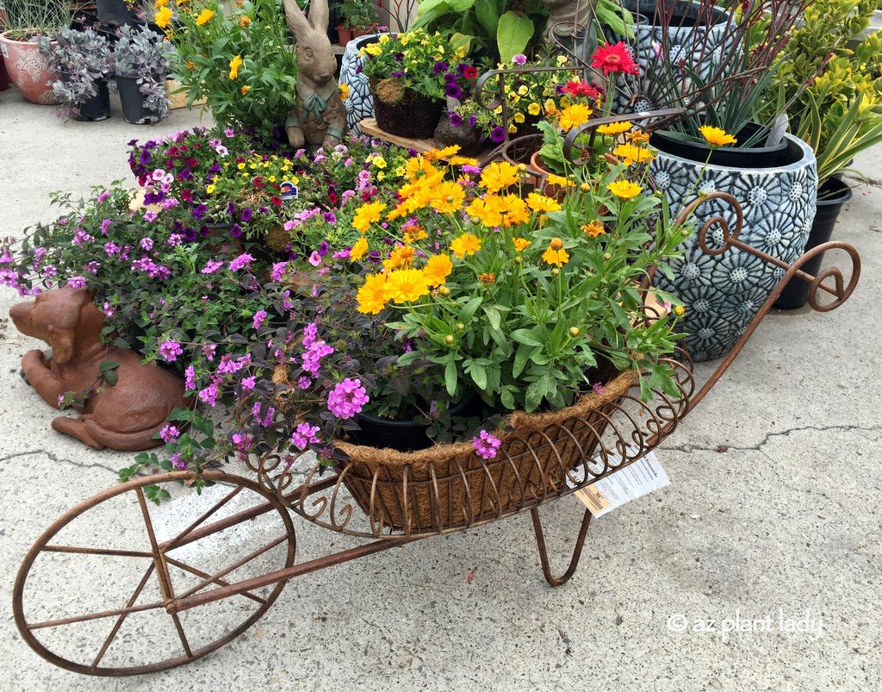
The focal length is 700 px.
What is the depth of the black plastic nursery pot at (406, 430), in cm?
152.7
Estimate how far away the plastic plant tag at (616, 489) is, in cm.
173.5
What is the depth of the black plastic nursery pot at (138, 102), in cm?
476.6
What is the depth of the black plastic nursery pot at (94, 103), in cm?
478.9
